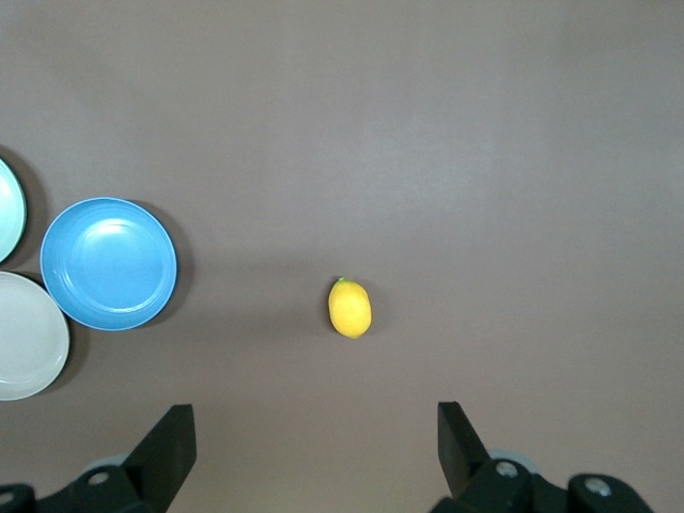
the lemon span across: 2.3 inches
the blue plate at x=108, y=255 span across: 7.7 inches
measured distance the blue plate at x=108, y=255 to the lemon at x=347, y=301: 14.5 inches
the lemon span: 3.3 inches
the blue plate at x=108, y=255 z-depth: 24.3 inches
